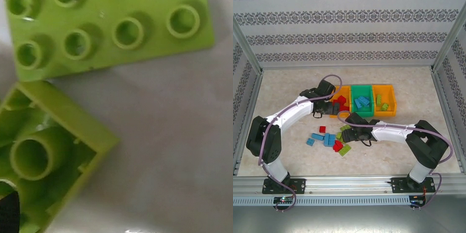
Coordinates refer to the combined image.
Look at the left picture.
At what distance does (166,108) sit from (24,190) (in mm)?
50

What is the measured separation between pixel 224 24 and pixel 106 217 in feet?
0.248

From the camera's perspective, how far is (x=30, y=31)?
0.105 m

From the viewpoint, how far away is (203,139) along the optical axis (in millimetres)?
105

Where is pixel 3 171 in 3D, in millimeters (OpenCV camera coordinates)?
(-34, 17, 104)

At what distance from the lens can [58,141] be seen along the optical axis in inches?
3.95

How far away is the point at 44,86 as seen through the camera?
107mm

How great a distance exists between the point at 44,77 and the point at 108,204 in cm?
4.9

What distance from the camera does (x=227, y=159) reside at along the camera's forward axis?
10.4 centimetres

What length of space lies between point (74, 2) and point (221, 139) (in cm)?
6.2

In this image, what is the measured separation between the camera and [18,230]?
0.331 feet

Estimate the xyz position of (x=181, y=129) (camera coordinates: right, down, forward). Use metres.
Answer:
(0.021, 0.004, 0.107)

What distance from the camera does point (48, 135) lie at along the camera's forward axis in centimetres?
9.9

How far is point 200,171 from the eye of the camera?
107 millimetres

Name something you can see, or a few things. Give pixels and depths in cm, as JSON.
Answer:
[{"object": "upturned lime brick", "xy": [23, 160], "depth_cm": 10.0}, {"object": "flat lime plate", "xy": [112, 8], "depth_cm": 9.7}]

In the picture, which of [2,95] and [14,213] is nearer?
[14,213]

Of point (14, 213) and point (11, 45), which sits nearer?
point (14, 213)
